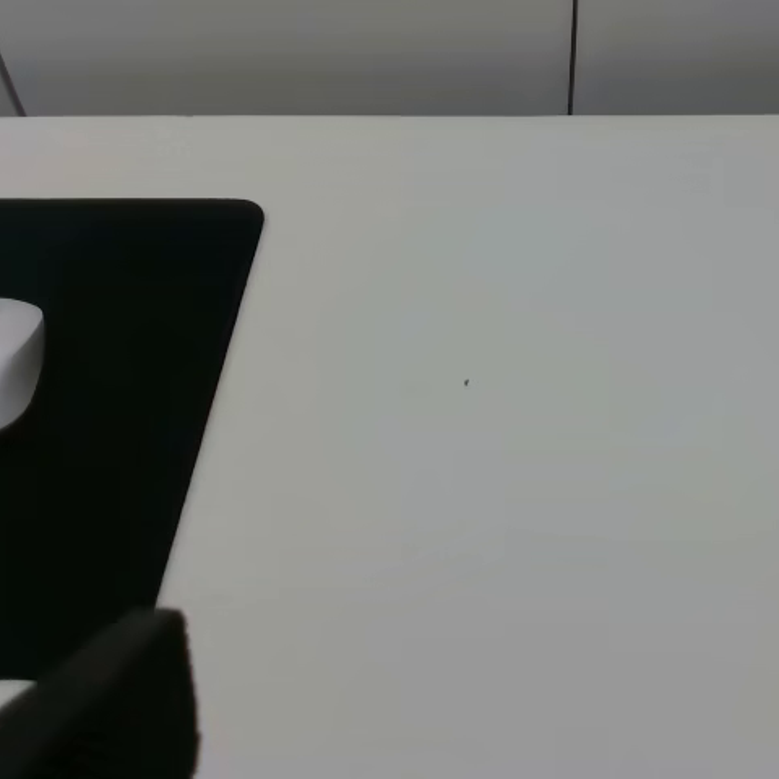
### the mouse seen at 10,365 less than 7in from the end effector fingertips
no

